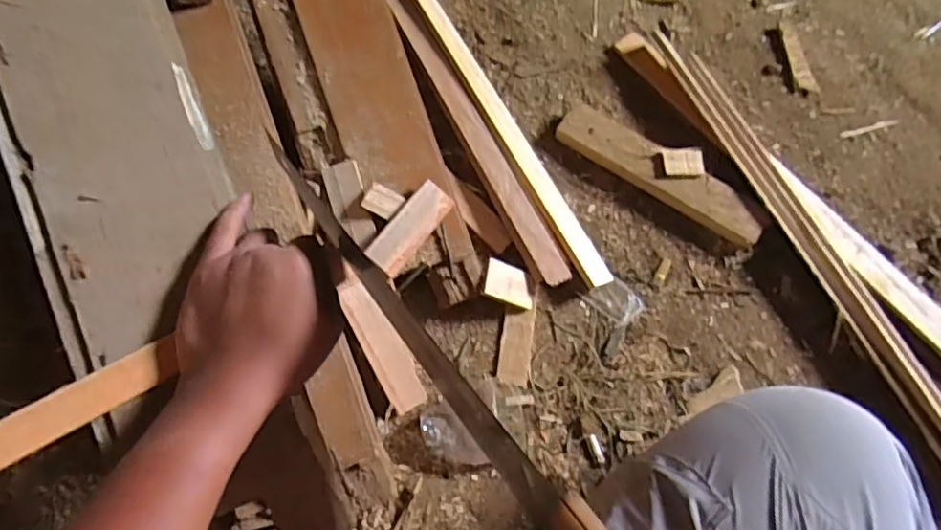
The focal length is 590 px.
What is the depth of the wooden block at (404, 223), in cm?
57.7
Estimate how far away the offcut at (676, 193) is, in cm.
69.1
